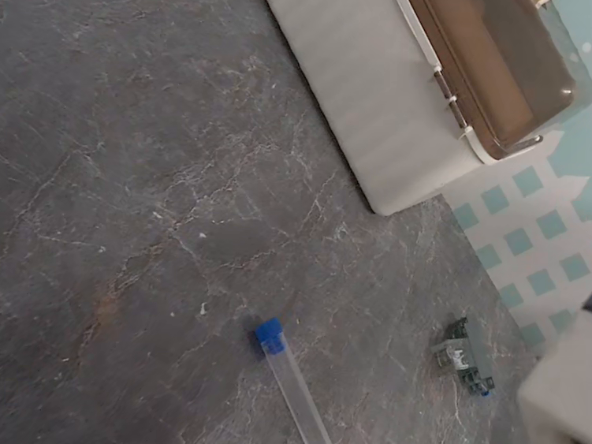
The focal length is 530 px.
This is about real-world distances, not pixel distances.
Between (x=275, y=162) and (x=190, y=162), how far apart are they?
79 millimetres

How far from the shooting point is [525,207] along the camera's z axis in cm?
61.7

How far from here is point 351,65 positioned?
476mm

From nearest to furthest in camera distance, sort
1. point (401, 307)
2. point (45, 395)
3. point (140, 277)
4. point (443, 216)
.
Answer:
point (45, 395), point (140, 277), point (401, 307), point (443, 216)

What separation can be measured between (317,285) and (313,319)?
0.029m

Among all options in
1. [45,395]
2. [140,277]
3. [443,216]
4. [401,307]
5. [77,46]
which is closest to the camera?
[45,395]

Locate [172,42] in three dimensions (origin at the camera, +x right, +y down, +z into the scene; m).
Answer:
(-0.083, -0.123, 0.425)

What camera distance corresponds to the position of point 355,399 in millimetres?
391

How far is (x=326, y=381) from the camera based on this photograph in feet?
1.248

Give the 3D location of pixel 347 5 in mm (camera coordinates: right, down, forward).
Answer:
(48, -177, 466)

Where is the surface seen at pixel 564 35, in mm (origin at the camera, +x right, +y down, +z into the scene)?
(253, -168, 455)

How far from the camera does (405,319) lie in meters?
0.472

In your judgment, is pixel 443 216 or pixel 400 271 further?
pixel 443 216

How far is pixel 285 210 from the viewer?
16.88 inches

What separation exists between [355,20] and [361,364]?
0.895 feet

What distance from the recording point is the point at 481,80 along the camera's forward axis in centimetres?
41.4

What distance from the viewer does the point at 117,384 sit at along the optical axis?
0.964ft

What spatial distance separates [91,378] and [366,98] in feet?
0.983

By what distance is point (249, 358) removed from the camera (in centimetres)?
34.8

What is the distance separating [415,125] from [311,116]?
0.105 m

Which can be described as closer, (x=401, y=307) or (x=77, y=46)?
(x=77, y=46)

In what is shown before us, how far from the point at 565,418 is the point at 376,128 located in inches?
16.23

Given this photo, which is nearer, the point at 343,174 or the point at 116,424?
the point at 116,424
